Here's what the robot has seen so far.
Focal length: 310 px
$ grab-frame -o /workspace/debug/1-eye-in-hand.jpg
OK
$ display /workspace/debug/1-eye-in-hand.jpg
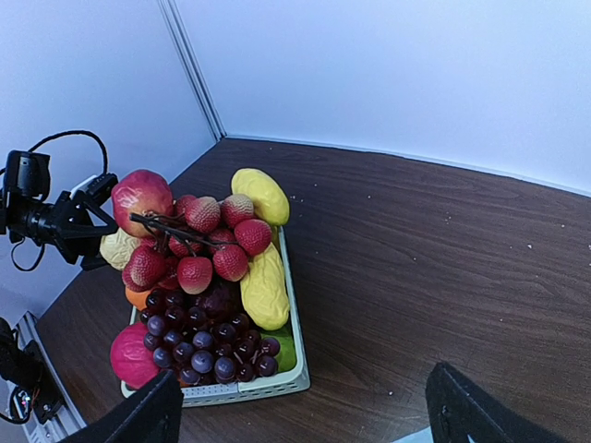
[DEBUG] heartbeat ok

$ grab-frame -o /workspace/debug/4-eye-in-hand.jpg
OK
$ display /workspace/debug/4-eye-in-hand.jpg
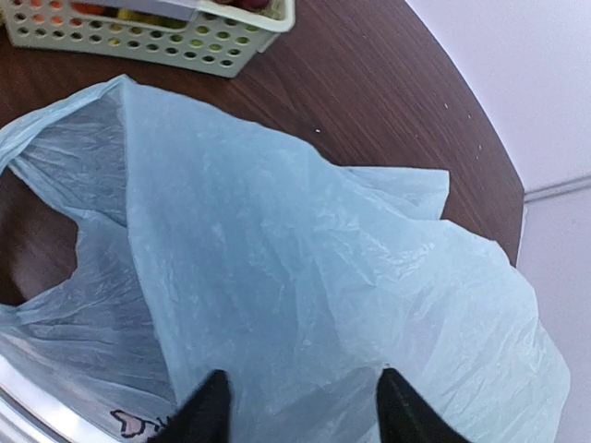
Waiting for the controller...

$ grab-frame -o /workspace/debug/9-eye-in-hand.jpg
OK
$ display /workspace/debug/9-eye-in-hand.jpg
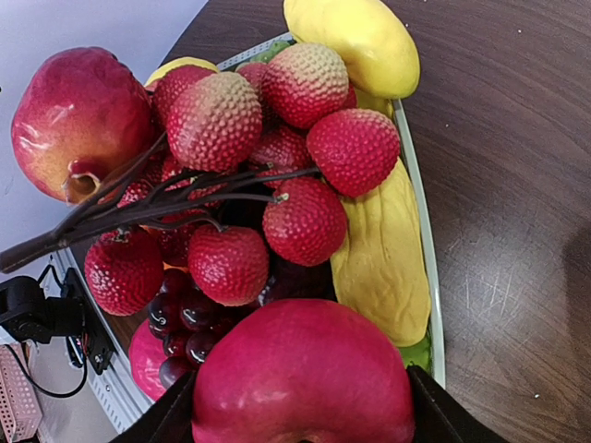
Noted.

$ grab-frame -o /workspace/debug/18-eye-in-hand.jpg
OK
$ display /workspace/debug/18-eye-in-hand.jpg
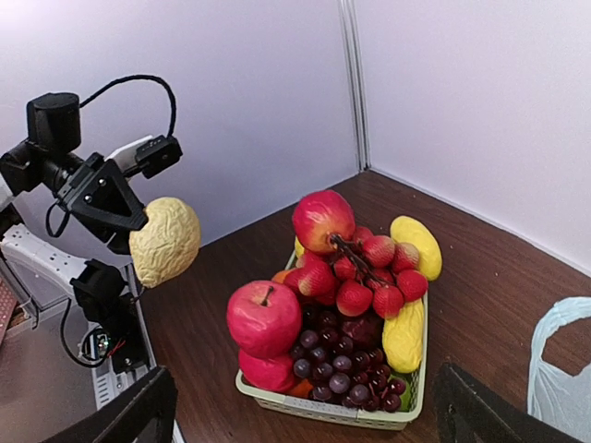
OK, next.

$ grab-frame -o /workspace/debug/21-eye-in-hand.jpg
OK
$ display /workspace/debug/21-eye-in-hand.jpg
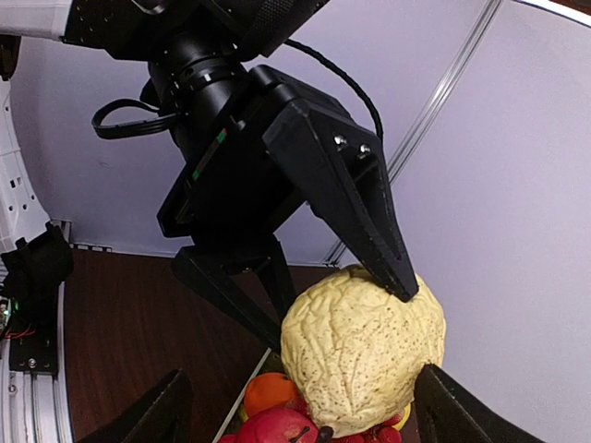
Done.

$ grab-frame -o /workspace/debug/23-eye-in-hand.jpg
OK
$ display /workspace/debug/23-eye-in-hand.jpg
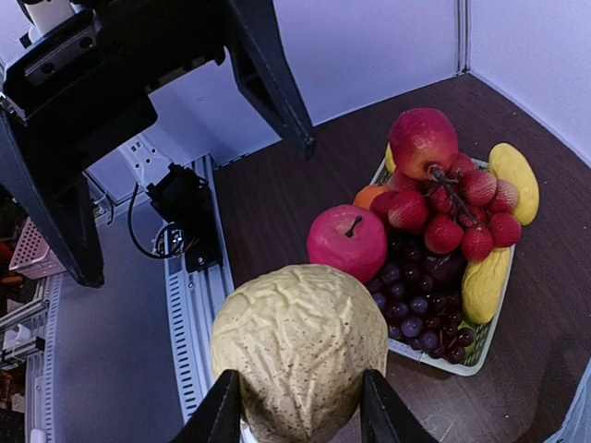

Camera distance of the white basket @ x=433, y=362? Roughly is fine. The picture puts the white basket @ x=433, y=362 at a depth of 27 cm.
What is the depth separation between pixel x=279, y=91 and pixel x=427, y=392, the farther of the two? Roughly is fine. Relative to the camera, pixel x=427, y=392 is deeper than pixel x=279, y=91 by 22 cm.
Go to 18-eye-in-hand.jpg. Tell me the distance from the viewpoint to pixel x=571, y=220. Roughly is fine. The distance between the lens and pixel x=571, y=220 is 45 cm.
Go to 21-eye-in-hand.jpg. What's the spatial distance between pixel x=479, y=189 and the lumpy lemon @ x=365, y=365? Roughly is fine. Measured point to point, pixel x=479, y=189 and the lumpy lemon @ x=365, y=365 are 70 cm apart.
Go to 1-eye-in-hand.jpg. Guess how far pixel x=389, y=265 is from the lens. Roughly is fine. The estimated depth of pixel x=389, y=265 from the camera is 42 cm.
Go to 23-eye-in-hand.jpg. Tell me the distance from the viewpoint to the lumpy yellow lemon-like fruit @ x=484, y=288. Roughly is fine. Measured from the camera, the lumpy yellow lemon-like fruit @ x=484, y=288 is 28 cm away.
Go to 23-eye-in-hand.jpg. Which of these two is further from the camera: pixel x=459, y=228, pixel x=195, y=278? Comparing pixel x=459, y=228 with pixel x=195, y=278, the object at greater depth is pixel x=195, y=278.
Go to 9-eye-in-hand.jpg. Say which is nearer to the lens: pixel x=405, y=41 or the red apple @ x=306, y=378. For pixel x=405, y=41 versus the red apple @ x=306, y=378, closer to the camera is the red apple @ x=306, y=378.
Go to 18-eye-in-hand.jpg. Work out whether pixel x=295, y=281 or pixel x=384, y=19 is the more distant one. From the camera's viewpoint, the farther of pixel x=295, y=281 and pixel x=384, y=19 is pixel x=384, y=19.
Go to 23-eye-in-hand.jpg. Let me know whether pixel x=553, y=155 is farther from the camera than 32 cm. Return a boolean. true
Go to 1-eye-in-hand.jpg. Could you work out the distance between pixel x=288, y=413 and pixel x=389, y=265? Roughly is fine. The vector from pixel x=288, y=413 to pixel x=389, y=265 has a length of 24 cm.
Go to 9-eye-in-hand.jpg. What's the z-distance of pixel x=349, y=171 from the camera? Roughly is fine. Pixel x=349, y=171 lies at roughly 12 cm from the camera.
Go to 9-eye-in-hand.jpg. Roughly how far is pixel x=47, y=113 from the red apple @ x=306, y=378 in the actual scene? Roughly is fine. A string stretched from pixel x=47, y=113 to the red apple @ x=306, y=378 would measure 13 cm.
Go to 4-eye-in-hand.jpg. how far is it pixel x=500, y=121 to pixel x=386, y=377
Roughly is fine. Between pixel x=500, y=121 and pixel x=386, y=377, the distance is 69 cm.
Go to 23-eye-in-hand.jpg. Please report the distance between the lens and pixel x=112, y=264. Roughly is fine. The distance from the camera to pixel x=112, y=264 is 59 cm.
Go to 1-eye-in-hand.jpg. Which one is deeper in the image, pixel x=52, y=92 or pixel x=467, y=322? Comparing pixel x=467, y=322 with pixel x=52, y=92, the object at greater depth is pixel x=52, y=92.
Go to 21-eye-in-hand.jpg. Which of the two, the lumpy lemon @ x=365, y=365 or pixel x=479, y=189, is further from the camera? Between the lumpy lemon @ x=365, y=365 and pixel x=479, y=189, the object deeper in the scene is pixel x=479, y=189.
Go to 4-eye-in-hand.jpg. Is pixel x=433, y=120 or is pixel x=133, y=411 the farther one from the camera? Of pixel x=433, y=120 and pixel x=133, y=411, the one with the larger depth is pixel x=433, y=120.
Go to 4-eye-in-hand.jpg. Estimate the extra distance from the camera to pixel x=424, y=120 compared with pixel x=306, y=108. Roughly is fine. The distance from the camera to pixel x=424, y=120 exceeds that to pixel x=306, y=108 by 11 cm.
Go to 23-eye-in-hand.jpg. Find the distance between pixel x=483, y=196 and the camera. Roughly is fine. By my estimate, pixel x=483, y=196 is 26 cm from the camera.
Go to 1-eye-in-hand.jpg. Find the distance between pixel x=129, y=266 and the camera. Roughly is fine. The picture puts pixel x=129, y=266 at a depth of 28 cm.
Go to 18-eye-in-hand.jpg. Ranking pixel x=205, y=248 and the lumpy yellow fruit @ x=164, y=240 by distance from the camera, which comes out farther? Between pixel x=205, y=248 and the lumpy yellow fruit @ x=164, y=240, the one lying at greater depth is pixel x=205, y=248.
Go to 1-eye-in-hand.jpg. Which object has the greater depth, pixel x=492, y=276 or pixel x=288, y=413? Between pixel x=492, y=276 and pixel x=288, y=413, the one lying at greater depth is pixel x=492, y=276.
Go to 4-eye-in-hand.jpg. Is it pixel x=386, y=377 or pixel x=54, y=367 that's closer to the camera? Of pixel x=386, y=377 and pixel x=54, y=367, the one in front from the camera's view is pixel x=386, y=377.
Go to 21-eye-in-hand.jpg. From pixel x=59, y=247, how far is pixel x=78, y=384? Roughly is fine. In the real scene, pixel x=59, y=247 and pixel x=78, y=384 are separated by 18 cm, point to point.
